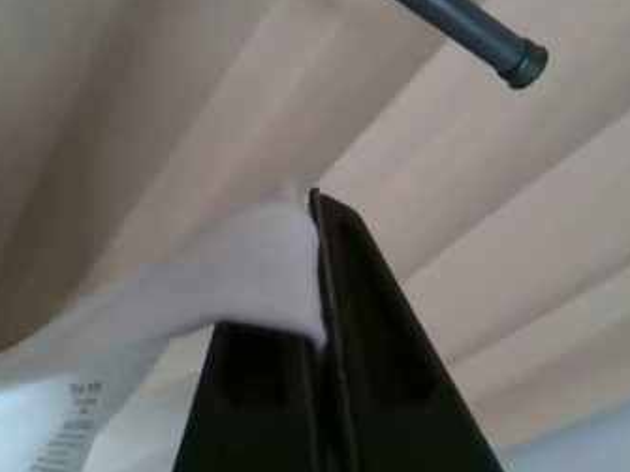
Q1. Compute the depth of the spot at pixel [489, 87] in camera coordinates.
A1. around 613 mm

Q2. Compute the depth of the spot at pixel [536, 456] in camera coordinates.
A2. around 1007 mm

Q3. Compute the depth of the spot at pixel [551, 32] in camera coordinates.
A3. around 570 mm

